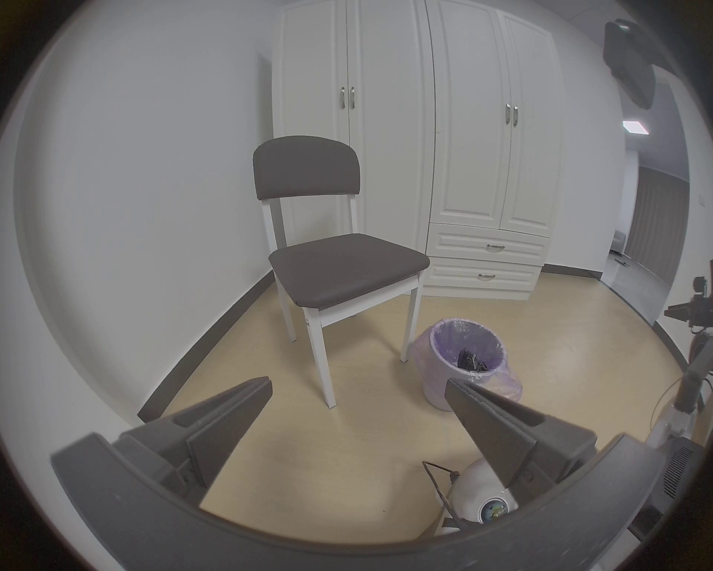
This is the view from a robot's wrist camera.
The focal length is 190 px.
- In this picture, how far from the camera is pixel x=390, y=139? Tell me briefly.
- Close to 0.748 meters.
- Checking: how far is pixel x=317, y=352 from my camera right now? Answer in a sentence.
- Pixel x=317, y=352 sits about 0.434 meters away.
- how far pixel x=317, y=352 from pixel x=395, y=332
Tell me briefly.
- Around 0.528 meters, point to point.
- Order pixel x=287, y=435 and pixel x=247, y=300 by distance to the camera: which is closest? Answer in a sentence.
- Pixel x=287, y=435 is closest.
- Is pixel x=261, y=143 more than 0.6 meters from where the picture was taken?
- yes
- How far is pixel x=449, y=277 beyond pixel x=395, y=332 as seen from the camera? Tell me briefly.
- 0.177 meters farther.
